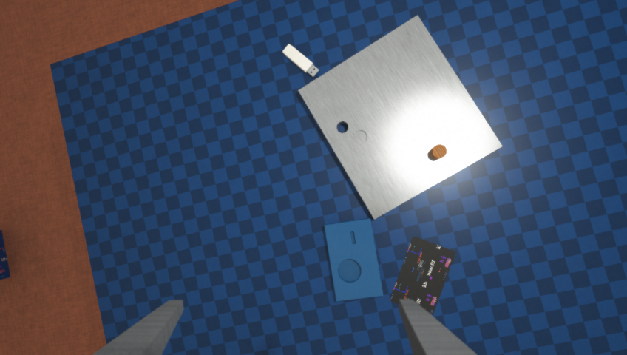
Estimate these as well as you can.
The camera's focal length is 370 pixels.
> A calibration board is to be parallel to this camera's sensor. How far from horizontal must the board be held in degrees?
9°.
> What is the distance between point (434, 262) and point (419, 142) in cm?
15 centimeters.
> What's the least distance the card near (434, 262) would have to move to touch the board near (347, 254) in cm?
1 centimeter.
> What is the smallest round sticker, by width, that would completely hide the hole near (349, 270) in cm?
3 centimeters.
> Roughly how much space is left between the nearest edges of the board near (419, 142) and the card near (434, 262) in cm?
4 centimeters.
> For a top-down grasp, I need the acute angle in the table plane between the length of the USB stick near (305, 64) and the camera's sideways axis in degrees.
41°.
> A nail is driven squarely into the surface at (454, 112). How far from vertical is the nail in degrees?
0°.
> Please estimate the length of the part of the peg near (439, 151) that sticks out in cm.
2 centimeters.
